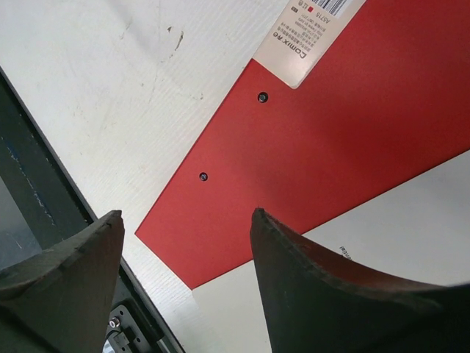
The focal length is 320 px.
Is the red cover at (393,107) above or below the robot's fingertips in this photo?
above
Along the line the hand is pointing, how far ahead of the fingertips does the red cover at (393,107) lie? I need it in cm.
~8.1 cm
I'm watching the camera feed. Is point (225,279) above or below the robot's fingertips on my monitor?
below
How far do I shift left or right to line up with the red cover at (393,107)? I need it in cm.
right by 13.1 cm
